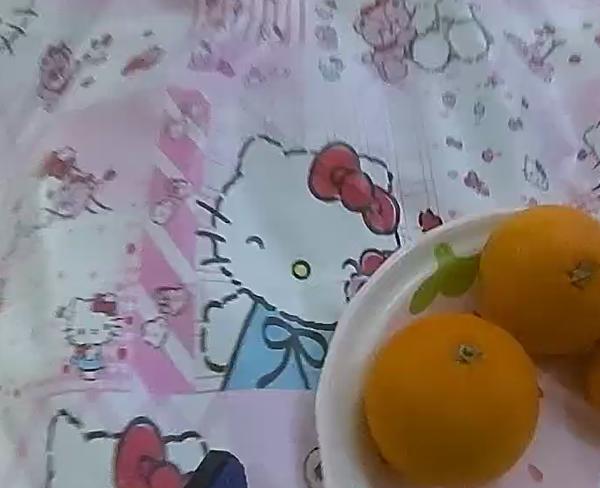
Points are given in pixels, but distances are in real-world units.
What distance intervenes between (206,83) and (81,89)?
0.271ft

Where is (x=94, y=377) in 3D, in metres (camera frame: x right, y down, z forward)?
(-0.083, 0.049, 0.196)

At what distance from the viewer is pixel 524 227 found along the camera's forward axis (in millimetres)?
194

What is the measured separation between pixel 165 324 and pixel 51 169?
0.120 meters

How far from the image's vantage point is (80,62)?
1.050ft

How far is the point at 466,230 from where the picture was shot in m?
0.226

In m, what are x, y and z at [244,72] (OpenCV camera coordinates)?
(-0.036, -0.102, 0.308)

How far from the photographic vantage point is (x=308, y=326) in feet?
0.724

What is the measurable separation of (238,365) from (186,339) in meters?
0.024

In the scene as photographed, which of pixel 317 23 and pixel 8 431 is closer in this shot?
pixel 8 431

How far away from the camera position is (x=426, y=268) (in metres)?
0.221

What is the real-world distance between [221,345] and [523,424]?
0.389 feet

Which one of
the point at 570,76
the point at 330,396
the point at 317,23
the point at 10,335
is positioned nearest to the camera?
the point at 330,396

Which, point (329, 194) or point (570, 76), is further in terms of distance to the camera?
point (570, 76)

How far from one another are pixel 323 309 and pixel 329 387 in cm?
4.4

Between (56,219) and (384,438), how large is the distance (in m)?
0.183

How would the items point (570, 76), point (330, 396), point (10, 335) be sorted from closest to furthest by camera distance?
point (330, 396) → point (10, 335) → point (570, 76)

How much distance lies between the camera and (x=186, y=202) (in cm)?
24.7

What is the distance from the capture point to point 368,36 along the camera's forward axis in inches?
12.92

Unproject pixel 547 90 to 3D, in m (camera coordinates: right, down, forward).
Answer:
(0.149, -0.101, 0.301)

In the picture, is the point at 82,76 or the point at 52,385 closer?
the point at 52,385

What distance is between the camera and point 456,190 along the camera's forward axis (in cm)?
25.2

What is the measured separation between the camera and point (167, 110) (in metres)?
0.280
